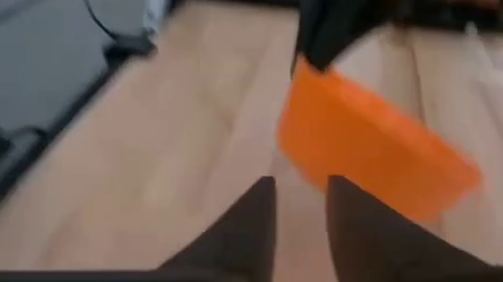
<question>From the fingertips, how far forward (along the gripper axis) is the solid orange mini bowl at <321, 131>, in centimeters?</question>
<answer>6.8 cm</answer>
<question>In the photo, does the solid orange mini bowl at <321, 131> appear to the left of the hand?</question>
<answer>No</answer>
